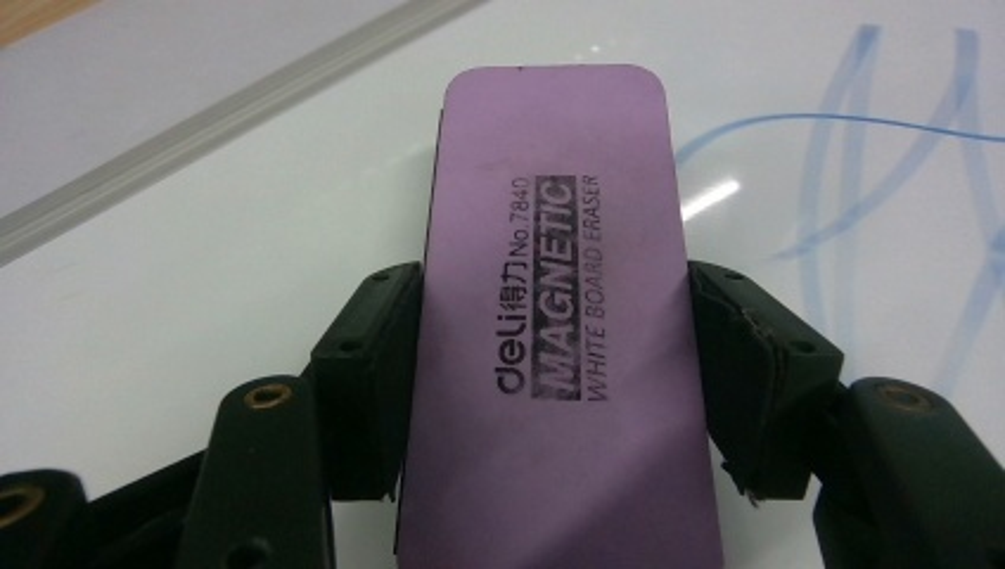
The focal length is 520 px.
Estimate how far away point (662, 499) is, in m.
0.07
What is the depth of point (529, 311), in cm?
8.5
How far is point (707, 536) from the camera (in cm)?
7.2
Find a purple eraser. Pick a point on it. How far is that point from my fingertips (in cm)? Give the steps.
Where the fingertips would meet: at (549, 314), depth ~ 11.2 cm
Purple eraser: at (560, 468), depth ~ 7.6 cm
Forward = object depth - fingertip depth = 7.6 - 11.2 = -3.6 cm
Right of the fingertips ~ -0.2 cm
Down from the fingertips ~ 2.1 cm
Straight-line distance = sqrt(forward**2 + right**2 + down**2) = sqrt((-3.6)**2 + (-0.2)**2 + 2.1**2) = 4.2 cm
